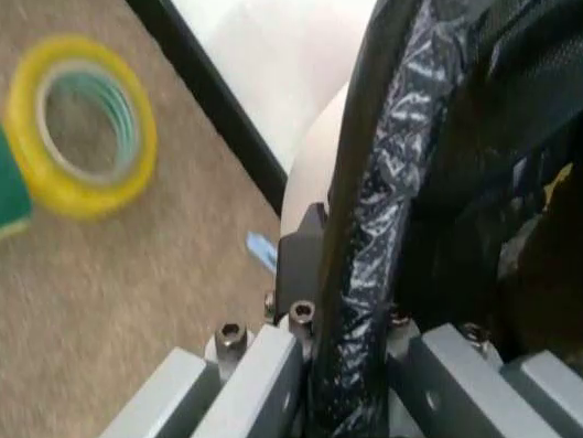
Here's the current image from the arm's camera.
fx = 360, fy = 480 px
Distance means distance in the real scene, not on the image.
pixel (x=32, y=235) → pixel (x=183, y=226) length	14.8 centimeters
pixel (x=112, y=385)-pixel (x=183, y=226) closer to camera	pixel (x=112, y=385)
excess range of pixel (x=316, y=43) relative to pixel (x=63, y=362)	5.0 centimeters
far object pixel (x=38, y=83) vs pixel (x=119, y=219)	pixel (x=119, y=219)
straight-line distance pixel (x=112, y=385) to pixel (x=119, y=219)	12.3 centimeters
distance pixel (x=38, y=83) to pixel (x=316, y=43)	25.3 centimeters
pixel (x=32, y=235) camera distance	31.3 centimeters
